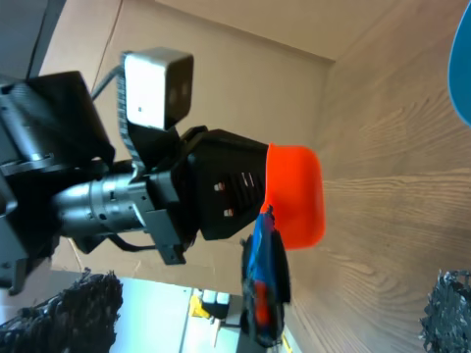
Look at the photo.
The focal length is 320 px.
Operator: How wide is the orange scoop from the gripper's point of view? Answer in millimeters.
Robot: 31 millimetres.
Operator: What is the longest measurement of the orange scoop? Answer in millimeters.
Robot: 57 millimetres.
